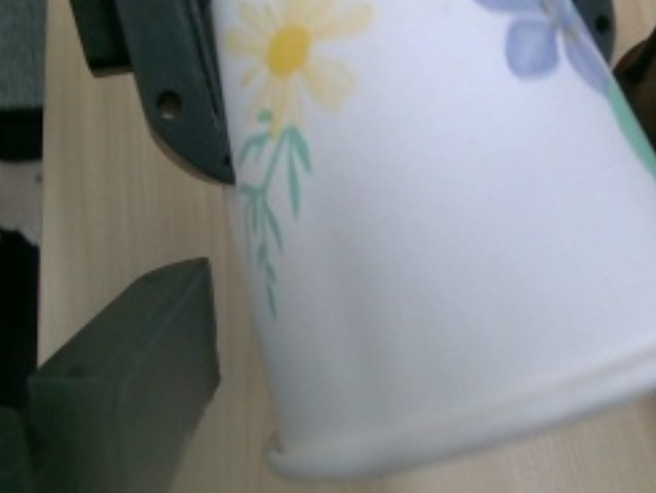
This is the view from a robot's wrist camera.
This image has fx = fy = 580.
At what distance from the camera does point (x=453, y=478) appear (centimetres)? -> 17.6 centimetres
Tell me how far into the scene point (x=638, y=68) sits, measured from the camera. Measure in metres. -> 0.224 metres
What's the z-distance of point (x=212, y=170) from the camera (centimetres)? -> 8.8 centimetres
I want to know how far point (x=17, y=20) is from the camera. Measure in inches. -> 37.1 inches
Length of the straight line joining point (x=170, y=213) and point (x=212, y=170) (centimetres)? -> 13.0 centimetres
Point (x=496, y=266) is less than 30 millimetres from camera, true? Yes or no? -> no
